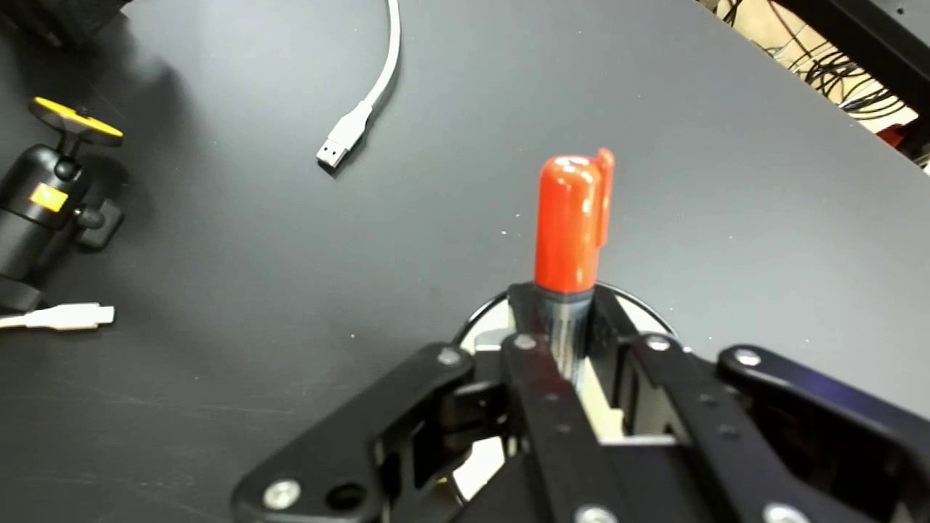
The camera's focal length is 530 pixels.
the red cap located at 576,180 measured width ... 19 millimeters
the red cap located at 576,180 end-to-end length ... 38 millimeters
